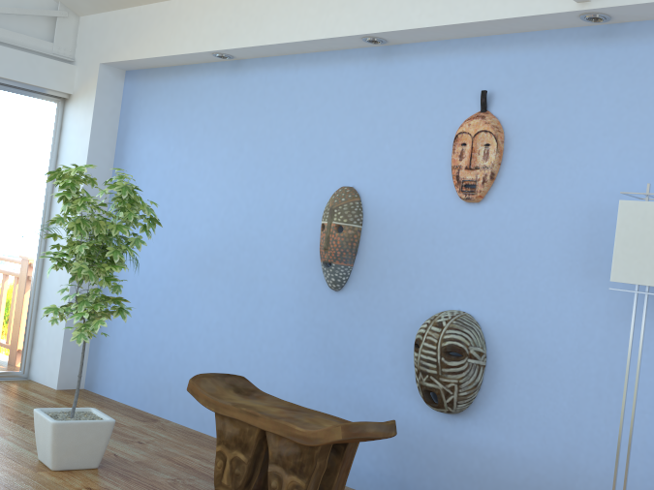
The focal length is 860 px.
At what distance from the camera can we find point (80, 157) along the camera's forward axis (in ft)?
19.4

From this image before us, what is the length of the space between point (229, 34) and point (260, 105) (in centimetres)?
43

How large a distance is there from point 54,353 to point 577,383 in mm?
3782

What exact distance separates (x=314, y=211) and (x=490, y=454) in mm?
1601

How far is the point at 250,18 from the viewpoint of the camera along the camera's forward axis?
4.78m

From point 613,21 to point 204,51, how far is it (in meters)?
2.49

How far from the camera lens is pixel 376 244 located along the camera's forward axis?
13.9 feet

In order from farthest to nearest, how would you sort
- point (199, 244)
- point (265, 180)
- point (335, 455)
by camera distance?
point (199, 244), point (265, 180), point (335, 455)

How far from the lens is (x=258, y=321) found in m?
4.80

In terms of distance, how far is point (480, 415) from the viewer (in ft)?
12.2

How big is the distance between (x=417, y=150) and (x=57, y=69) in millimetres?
3032

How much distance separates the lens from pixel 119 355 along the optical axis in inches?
225

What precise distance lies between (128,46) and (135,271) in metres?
1.46

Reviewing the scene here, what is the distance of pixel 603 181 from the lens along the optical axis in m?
3.41

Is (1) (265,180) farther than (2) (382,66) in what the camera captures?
Yes

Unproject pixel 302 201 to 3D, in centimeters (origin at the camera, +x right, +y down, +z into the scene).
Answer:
(-13, -23, 464)

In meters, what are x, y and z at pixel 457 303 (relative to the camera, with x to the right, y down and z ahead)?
(0.59, 0.27, 3.86)

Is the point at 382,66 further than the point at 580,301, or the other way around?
the point at 382,66

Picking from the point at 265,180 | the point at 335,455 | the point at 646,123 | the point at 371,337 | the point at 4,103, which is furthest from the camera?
the point at 4,103

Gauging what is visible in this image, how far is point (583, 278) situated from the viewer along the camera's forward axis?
343cm

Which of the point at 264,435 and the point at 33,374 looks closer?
the point at 264,435

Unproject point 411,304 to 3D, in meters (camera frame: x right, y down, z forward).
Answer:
(0.40, 0.28, 4.05)

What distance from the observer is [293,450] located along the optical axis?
3465 mm
